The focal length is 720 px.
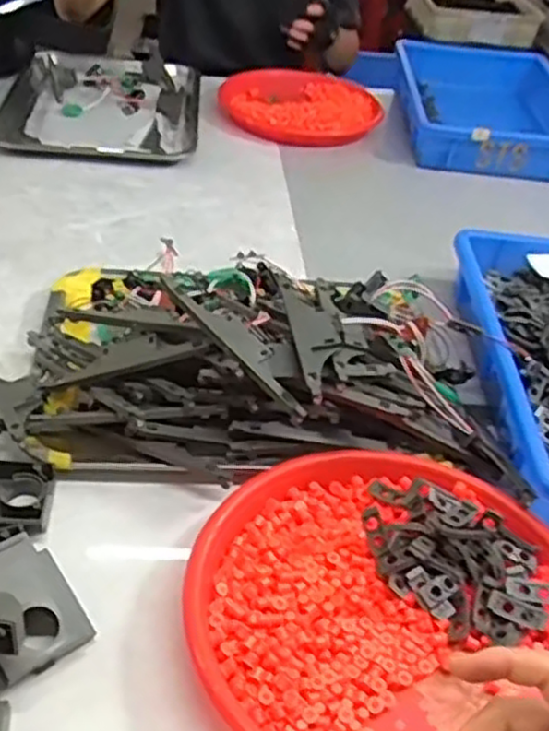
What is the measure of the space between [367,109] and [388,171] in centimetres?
15.8

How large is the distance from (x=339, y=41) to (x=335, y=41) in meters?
0.02

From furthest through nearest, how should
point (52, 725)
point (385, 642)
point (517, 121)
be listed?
1. point (517, 121)
2. point (385, 642)
3. point (52, 725)

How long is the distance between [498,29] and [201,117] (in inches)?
69.74

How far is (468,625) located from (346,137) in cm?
80.2

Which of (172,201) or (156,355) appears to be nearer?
(156,355)

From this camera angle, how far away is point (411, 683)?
0.41 meters

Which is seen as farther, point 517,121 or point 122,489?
point 517,121

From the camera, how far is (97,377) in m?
0.53

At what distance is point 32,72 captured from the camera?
3.834ft

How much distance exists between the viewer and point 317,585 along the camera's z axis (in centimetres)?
44.9

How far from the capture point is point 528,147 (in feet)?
3.31

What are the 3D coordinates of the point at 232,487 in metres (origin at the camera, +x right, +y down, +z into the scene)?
(-0.031, 0.089, 0.517)

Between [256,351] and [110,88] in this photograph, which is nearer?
[256,351]

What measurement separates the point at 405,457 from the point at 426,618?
0.424ft

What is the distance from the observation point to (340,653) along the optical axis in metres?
0.42

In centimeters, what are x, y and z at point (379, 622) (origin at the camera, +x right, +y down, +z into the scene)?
(6.5, 16.0, 44.1)

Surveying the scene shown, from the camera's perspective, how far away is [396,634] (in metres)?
0.44

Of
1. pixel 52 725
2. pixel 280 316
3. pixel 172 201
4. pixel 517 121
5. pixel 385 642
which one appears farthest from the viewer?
pixel 517 121

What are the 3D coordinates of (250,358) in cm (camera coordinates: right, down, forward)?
(-1.7, -0.4, 50.7)

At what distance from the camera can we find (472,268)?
0.72m

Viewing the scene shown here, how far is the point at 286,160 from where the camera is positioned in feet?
3.34

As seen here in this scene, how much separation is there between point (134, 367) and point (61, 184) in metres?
0.46
